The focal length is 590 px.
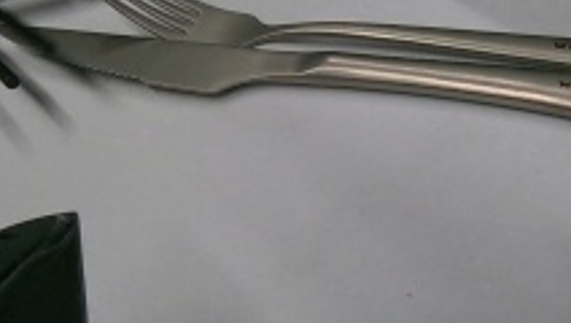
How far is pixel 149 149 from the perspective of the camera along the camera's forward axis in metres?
0.17

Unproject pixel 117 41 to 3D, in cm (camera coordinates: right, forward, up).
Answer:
(-5.7, 20.1, 4.0)

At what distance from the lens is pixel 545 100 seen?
15.7cm

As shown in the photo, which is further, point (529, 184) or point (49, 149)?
point (49, 149)

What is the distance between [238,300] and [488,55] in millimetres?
103

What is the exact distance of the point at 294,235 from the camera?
0.15 m

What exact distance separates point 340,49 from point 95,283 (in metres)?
0.10

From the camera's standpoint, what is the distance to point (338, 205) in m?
0.15

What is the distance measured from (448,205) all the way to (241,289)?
2.16 inches

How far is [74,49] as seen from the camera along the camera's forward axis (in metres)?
0.20

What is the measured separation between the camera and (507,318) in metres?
0.12

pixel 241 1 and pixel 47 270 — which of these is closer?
pixel 47 270

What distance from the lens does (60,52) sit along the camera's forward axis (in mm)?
203

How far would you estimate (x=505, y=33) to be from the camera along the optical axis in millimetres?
177

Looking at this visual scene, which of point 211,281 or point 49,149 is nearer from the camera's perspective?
point 211,281

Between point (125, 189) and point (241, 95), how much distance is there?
0.05 metres

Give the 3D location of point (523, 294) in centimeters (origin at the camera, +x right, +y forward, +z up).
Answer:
(5.2, 12.6, -2.9)

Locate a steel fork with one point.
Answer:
(381, 33)
